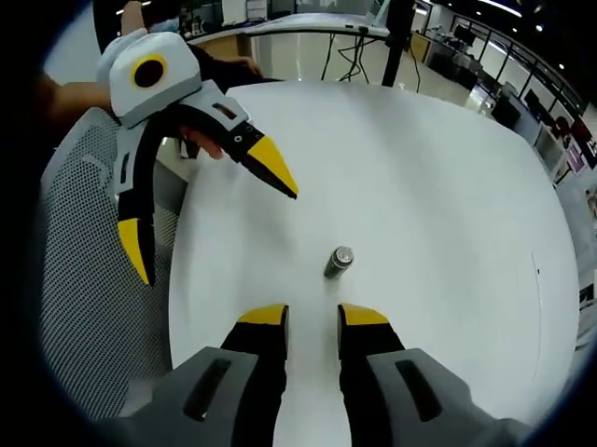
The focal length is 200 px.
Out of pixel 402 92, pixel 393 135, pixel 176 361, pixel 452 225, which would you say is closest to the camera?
pixel 176 361

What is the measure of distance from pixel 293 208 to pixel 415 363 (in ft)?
0.603

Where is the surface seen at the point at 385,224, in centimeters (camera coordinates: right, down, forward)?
(8.7, 0.6, 20.3)

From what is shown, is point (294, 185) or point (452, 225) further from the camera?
point (452, 225)

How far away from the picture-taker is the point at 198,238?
0.192 m

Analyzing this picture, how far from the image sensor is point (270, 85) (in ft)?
1.164

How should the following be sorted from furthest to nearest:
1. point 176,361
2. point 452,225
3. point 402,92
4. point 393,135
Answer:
point 402,92 → point 393,135 → point 452,225 → point 176,361

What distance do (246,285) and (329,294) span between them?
77mm

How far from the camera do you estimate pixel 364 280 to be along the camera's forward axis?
6.91 inches

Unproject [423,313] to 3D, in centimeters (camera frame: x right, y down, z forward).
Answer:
(11.8, 9.5, 15.7)

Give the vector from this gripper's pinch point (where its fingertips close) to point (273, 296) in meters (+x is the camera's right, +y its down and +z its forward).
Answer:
(-0.033, 0.008, 0.042)

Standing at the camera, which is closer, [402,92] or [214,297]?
[214,297]

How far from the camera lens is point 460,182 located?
240mm

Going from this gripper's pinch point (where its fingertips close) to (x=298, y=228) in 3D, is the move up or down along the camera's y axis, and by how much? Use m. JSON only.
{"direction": "up", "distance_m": 0.053}

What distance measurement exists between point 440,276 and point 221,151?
0.264 m

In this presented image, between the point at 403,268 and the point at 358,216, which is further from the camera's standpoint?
the point at 358,216

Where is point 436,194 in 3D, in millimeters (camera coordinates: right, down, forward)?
(177, -35, 226)

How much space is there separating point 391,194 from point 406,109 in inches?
9.78

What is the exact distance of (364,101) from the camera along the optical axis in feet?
1.067

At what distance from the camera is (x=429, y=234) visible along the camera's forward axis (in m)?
0.198

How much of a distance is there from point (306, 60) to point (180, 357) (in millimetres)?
3019

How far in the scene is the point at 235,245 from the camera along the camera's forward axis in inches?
7.47

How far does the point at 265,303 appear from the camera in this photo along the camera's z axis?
0.165 meters

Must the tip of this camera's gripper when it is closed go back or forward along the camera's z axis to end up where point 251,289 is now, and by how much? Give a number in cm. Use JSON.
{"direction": "forward", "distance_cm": 4.5}

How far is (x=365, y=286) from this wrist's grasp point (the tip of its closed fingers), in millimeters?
70

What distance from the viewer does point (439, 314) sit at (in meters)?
0.155

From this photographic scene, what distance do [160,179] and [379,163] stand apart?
0.935ft
